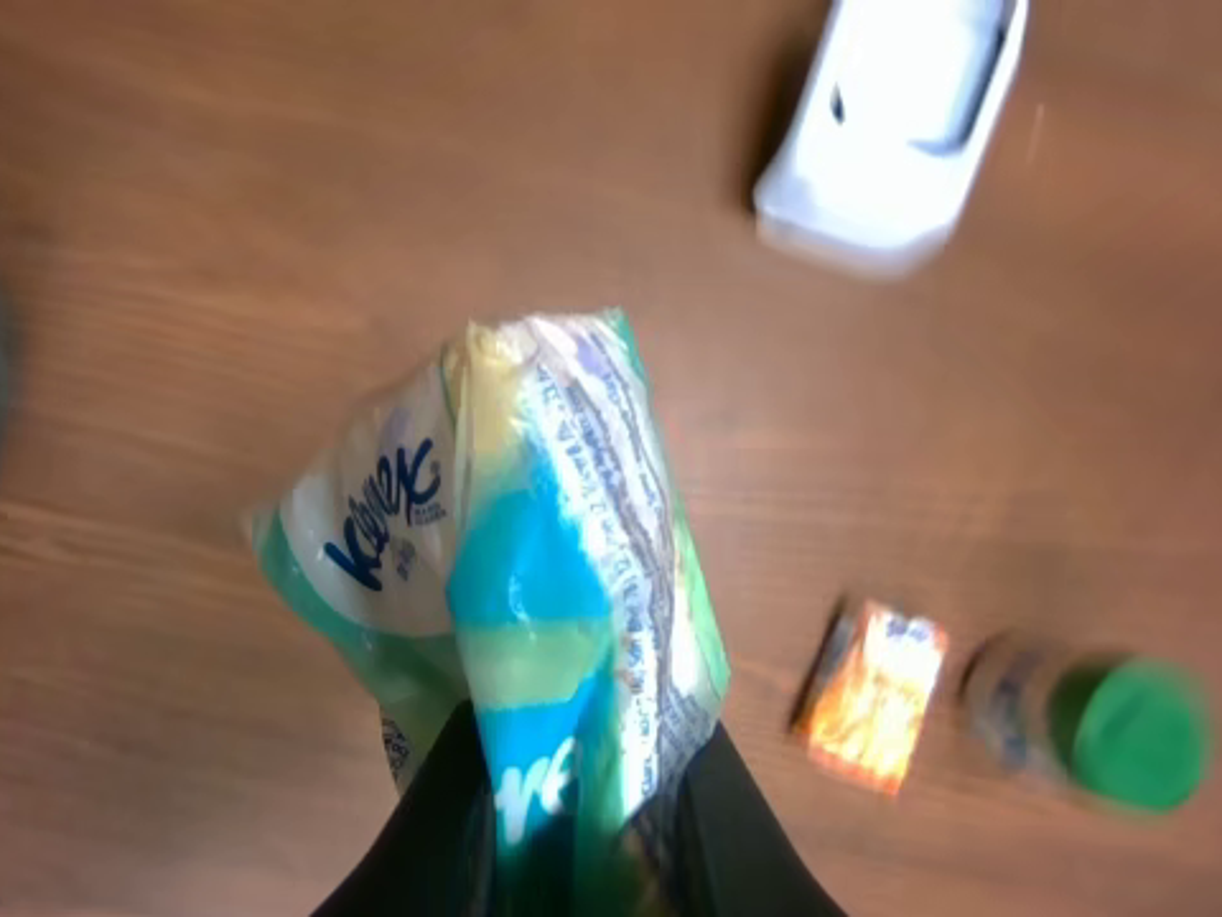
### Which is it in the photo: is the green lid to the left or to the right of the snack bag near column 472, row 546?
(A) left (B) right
(B)

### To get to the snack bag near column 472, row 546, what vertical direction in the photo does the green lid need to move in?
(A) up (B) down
(A)

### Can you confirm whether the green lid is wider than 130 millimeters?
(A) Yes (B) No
(B)

